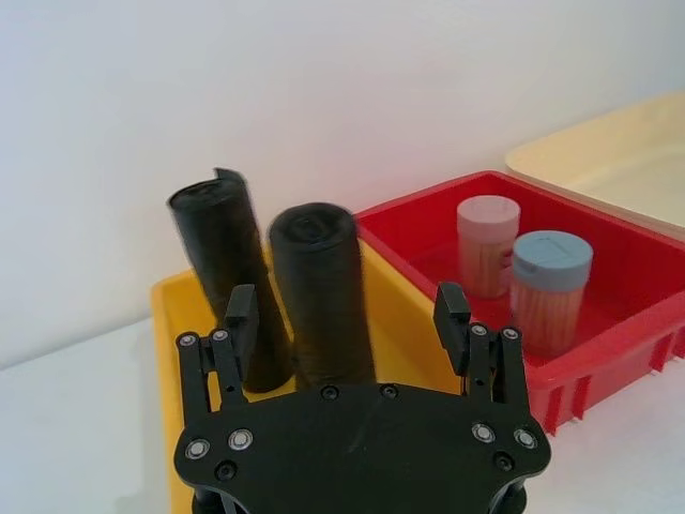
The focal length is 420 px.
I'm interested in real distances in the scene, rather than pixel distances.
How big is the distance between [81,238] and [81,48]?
157mm

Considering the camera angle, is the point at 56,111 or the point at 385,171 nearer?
the point at 56,111

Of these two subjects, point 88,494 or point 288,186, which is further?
point 288,186

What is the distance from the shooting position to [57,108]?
0.33 meters

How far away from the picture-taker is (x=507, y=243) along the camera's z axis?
355mm

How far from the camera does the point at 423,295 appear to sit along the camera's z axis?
30.9cm

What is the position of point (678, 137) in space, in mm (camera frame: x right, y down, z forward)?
(494, -178, 612)

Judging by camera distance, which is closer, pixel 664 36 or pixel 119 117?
pixel 119 117

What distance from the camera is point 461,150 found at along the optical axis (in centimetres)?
53.9

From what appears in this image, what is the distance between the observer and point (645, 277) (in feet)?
1.07

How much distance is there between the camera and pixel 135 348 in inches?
15.96

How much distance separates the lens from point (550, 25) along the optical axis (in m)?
0.51

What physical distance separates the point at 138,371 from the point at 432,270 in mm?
302

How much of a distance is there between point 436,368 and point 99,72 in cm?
35.0

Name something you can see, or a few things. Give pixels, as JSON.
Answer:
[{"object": "garbage bag", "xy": [319, 295]}]

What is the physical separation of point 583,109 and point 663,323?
0.45 m

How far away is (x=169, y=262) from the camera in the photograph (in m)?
0.42

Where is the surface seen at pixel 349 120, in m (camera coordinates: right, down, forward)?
(0.009, -0.149, 0.455)
